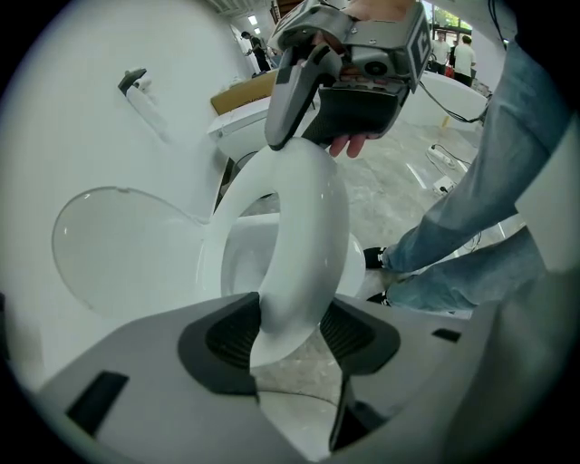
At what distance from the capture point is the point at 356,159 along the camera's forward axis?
912 millimetres

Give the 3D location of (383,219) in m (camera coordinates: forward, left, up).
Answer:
(0.679, -0.539, 0.057)

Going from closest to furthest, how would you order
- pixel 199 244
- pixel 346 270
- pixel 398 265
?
pixel 346 270, pixel 199 244, pixel 398 265

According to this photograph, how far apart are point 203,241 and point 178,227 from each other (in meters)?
0.096

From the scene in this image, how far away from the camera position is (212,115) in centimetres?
101.2

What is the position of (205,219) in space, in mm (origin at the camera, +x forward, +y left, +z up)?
(465, 314, 38)

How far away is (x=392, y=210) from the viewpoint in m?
0.682

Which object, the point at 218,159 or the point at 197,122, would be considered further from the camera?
the point at 218,159

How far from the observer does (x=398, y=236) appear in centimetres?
62.1

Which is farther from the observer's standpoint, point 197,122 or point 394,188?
point 197,122

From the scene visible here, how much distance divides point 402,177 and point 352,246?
0.865 meters

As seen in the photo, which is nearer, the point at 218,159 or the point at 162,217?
the point at 162,217

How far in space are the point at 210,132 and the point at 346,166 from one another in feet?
3.231

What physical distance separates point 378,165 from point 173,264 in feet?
4.103

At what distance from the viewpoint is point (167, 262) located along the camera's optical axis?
298 mm

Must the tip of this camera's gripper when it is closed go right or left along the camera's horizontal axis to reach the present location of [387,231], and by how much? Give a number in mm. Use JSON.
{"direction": "right", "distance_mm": 532}

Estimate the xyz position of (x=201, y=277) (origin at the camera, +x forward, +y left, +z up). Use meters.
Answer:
(0.359, 0.263, -0.145)

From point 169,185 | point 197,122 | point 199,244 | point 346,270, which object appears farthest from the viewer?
point 197,122

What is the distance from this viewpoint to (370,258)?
0.595 m

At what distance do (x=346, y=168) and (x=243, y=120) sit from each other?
30.60 inches

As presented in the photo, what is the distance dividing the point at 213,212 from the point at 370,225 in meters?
1.067

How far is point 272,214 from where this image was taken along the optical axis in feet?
1.389

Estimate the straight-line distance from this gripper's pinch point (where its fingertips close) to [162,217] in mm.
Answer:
432

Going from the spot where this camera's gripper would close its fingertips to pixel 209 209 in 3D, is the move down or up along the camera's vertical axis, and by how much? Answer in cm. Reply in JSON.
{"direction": "up", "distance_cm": 20.2}

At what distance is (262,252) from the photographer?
1.635ft

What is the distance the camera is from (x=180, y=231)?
35.7cm

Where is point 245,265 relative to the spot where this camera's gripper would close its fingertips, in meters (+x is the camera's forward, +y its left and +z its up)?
(0.378, 0.171, -0.079)
